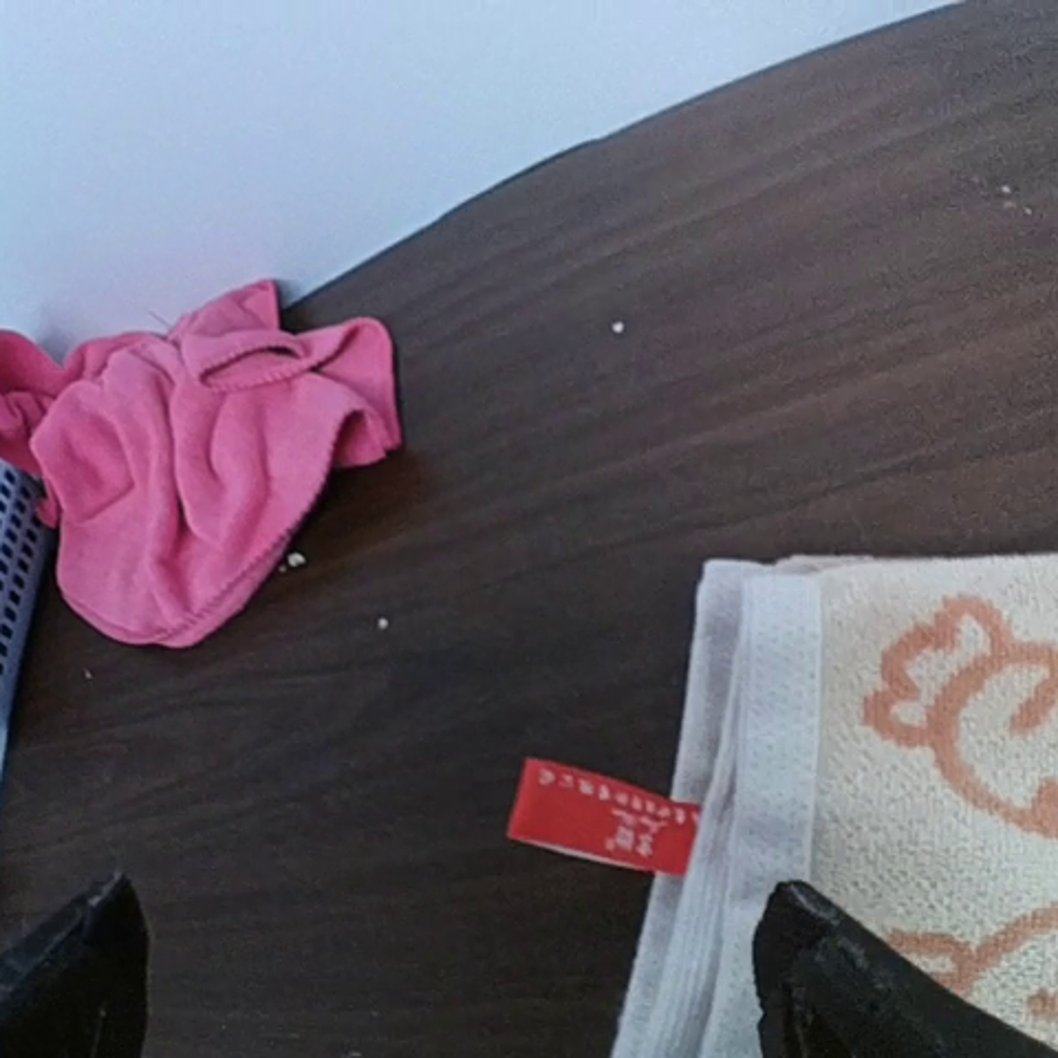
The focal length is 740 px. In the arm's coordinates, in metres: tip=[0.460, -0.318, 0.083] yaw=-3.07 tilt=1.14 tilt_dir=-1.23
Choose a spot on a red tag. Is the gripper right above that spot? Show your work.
Red tag: pixel (578, 814)
Spot straight below the gripper: (607, 965)
Error right in the picture ≈ 0.008 m (as if seen from straight overhead; perspective puts the point's pixel left of the landing spot)
Error up in the picture ≈ 0.025 m
Picture right, in the arm's axes = (cos(yaw), sin(yaw)) = (cos(-3.07), sin(-3.07)) = (-0.997, -0.072)
Picture up, in the arm's axes = (-sin(yaw), cos(yaw)) = (0.072, -0.997)
Move = error right · picture right + error up · picture up = 0.008 · (-0.997, -0.072) + 0.025 · (0.072, -0.997) = (-0.006, -0.026) m
New position = tip + move = (0.460, -0.318) + (-0.006, -0.026) = (0.454, -0.344) m
Length of the move = √((-0.006)² + (-0.026)²) = 0.027 m
Lined up (within 0.02 m)? 0.027 ≥ 0.02, so no
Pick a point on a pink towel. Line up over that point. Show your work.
Pink towel: pixel (186, 446)
Spot straight below the gripper: (607, 965)
Error right in the picture ≈ -0.146 m
Error up in the picture ≈ 0.195 m
Picture right, in the arm's axes = (cos(yaw), sin(yaw)) = (cos(-3.07), sin(-3.07)) = (-0.997, -0.072)
Picture up, in the arm's axes = (-sin(yaw), cos(yaw)) = (0.072, -0.997)
Move = error right · picture right + error up · picture up = -0.146 · (-0.997, -0.072) + 0.195 · (0.072, -0.997) = (0.160, -0.184) m
New position = tip + move = (0.460, -0.318) + (0.160, -0.184) = (0.620, -0.502) m
Length of the move = √(0.160² + (-0.184)²) = 0.244 m
Lined up to begin with (within 0.02 m)? 0.244 ≥ 0.02, so no
